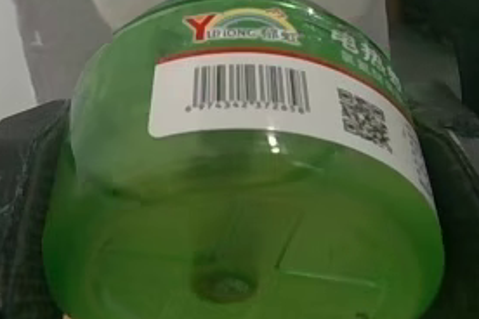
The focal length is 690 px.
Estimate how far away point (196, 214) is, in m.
0.066
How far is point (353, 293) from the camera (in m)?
0.073
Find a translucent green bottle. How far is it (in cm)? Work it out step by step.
Location: (243, 222)
Endpoints: (70, 133), (432, 207)
Span in pixels = sqrt((432 - 70)**2 + (207 - 133)**2) = 369 px
Real span ~ 3.8 cm
Depth = focal length * real span / span in pixels = 690 * 3.8 / 369 = 7.1 cm
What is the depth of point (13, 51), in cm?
68.8
